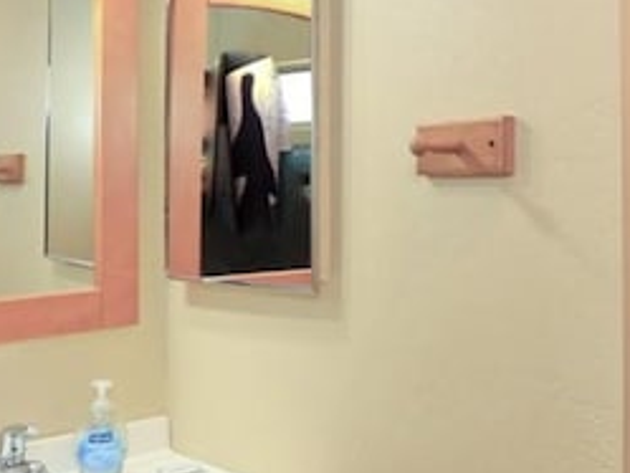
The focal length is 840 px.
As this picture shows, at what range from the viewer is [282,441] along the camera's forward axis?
1.54 meters

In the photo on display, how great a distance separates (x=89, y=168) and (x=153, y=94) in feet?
0.67

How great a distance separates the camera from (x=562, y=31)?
3.49 ft

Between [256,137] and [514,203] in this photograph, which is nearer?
[514,203]

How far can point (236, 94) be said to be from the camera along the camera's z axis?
1.67 metres

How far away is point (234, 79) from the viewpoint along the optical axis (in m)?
1.68

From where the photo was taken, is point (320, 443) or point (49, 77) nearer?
point (320, 443)

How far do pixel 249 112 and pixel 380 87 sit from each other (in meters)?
0.35

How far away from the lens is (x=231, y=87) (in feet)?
5.52

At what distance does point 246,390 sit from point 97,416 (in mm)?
287

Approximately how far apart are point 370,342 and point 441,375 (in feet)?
0.54

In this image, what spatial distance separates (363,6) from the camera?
1.40 m

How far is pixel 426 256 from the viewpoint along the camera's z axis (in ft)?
4.10

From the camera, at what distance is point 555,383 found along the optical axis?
3.45ft

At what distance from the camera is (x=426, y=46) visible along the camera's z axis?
4.16 ft

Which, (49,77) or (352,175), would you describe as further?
(49,77)

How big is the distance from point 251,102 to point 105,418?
0.66 metres

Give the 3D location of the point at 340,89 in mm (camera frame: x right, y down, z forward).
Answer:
(48, -237, 1433)

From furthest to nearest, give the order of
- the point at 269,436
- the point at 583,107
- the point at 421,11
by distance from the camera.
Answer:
1. the point at 269,436
2. the point at 421,11
3. the point at 583,107

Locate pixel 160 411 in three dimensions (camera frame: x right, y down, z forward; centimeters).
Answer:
(-32, 37, 185)

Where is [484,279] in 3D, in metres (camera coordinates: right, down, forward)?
(0.24, 0.06, 1.16)

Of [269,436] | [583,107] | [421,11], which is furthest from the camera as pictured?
[269,436]

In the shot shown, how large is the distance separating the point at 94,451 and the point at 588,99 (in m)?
1.13
